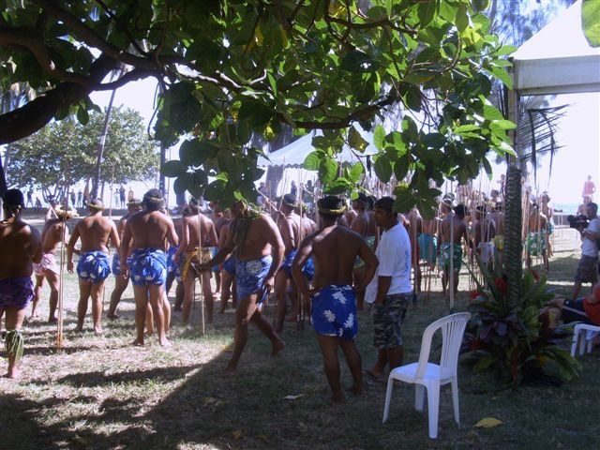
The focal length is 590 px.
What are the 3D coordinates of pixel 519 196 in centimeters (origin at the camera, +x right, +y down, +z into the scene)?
(217, -28, 583)

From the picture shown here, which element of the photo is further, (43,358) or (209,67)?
(43,358)

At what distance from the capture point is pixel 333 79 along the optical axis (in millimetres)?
4043

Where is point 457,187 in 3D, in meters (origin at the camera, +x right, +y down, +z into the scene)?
(3.24, -0.76, 12.20)

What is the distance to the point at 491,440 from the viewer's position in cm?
444

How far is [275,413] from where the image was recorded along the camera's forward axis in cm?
507

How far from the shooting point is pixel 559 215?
105 feet

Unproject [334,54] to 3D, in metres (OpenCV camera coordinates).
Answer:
(0.24, -1.22, 4.23)

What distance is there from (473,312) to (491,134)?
2905 mm

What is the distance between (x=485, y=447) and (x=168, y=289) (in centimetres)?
608

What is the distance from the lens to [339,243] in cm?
520

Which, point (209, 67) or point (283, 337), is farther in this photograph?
point (283, 337)

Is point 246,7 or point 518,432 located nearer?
point 246,7

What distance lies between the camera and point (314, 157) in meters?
4.73

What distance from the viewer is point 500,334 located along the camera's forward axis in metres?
5.57

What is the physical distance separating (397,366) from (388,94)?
9.49ft

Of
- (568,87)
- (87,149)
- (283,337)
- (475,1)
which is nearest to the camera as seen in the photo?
(475,1)

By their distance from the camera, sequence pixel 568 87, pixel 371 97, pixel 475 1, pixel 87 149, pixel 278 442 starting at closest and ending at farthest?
pixel 475 1, pixel 371 97, pixel 278 442, pixel 568 87, pixel 87 149

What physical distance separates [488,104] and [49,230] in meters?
6.71

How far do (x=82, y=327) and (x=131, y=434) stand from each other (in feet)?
13.6

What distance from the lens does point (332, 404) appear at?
523 cm

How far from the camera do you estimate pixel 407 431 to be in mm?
4602

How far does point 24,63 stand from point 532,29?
66.2 feet
